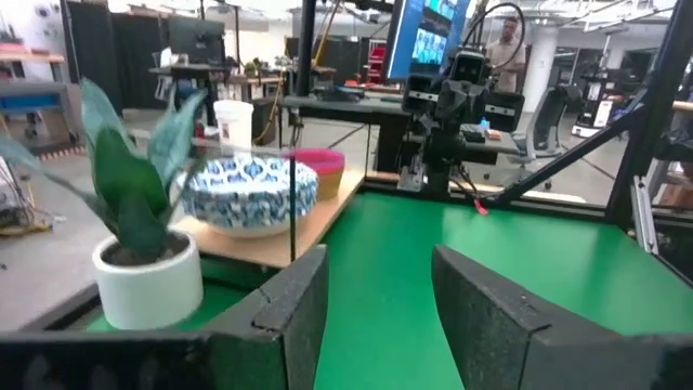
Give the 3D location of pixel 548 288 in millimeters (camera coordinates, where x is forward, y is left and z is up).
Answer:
(472, -270, -122)

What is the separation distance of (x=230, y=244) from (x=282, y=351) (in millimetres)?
401

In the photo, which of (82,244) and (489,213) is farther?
(82,244)

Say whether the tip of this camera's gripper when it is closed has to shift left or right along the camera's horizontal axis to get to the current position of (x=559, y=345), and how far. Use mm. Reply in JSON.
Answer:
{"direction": "right", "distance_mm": 21}

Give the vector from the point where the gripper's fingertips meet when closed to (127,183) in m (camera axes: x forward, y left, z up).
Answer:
(0.190, 0.202, 0.032)

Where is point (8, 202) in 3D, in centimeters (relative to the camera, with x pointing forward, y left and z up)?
(254.0, 249.5, -2.7)

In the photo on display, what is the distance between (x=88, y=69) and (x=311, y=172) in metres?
5.493

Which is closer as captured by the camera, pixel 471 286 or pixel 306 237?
pixel 471 286

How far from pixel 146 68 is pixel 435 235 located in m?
5.571

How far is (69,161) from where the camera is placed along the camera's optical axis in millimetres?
3540

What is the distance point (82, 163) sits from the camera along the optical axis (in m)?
3.532

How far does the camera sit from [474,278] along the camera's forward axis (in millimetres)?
80

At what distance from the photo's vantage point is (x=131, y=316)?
1.127 feet

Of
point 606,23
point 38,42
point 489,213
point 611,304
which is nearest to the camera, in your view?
point 611,304

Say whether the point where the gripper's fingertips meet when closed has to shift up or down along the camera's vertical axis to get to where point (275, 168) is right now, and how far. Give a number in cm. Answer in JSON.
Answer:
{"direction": "up", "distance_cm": 6.6}

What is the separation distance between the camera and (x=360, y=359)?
34.2cm

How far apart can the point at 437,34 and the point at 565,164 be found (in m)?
0.706

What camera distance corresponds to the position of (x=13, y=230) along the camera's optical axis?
2185mm

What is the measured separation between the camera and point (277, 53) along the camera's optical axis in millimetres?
5065

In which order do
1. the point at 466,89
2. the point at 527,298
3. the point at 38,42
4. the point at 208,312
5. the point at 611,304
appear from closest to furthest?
the point at 527,298 → the point at 208,312 → the point at 611,304 → the point at 466,89 → the point at 38,42

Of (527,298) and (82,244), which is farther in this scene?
(82,244)

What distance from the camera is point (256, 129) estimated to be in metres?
4.526

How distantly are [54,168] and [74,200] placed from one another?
1011 millimetres

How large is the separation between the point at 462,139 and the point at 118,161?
618 mm

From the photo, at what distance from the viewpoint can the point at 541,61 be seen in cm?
376.6

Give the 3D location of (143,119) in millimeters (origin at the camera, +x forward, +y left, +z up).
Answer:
(4970, 2941, 1123)

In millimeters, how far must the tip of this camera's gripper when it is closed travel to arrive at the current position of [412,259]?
428
